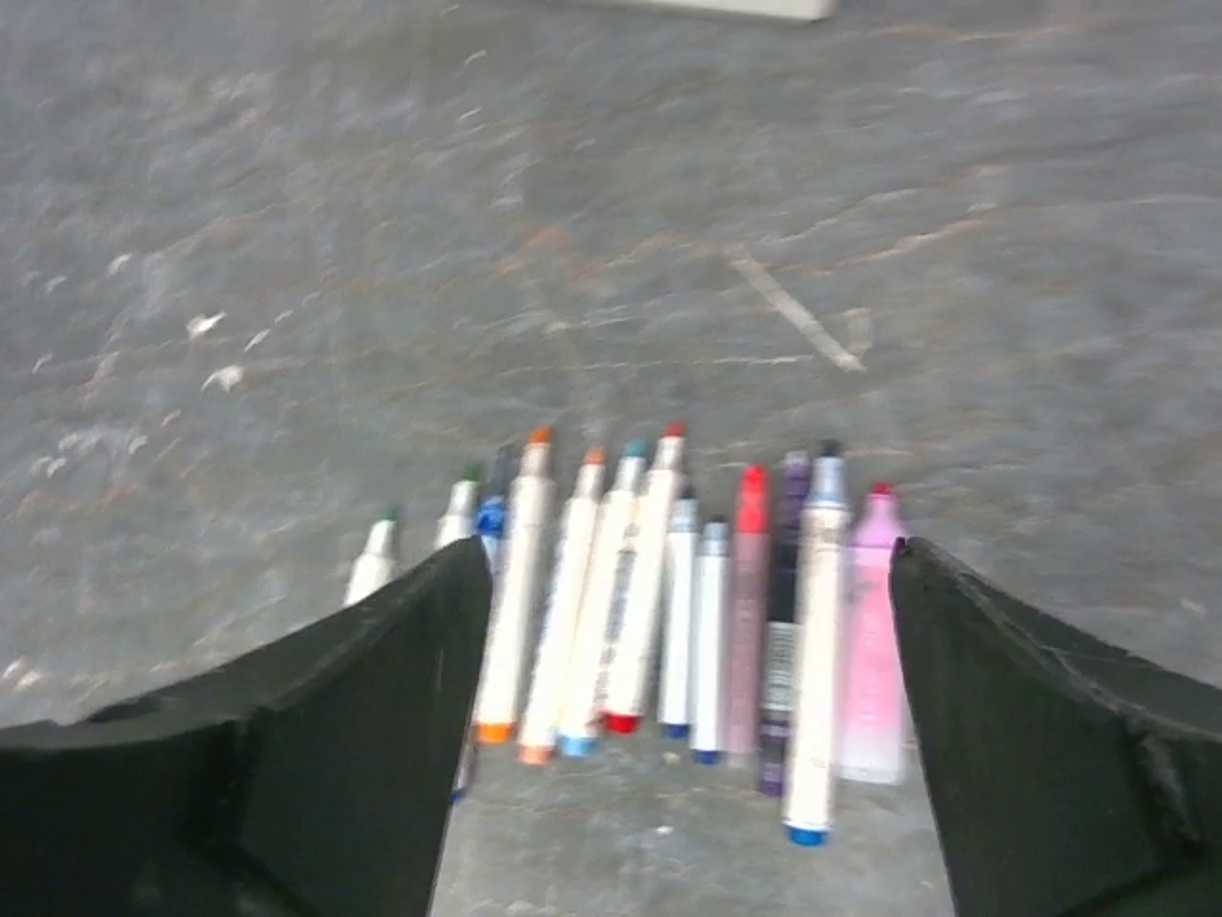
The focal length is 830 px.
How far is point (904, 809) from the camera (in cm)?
28.3
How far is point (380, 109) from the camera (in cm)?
34.1
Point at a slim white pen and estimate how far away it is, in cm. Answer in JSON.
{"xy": [537, 740], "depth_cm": 28.4}
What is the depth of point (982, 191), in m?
0.33
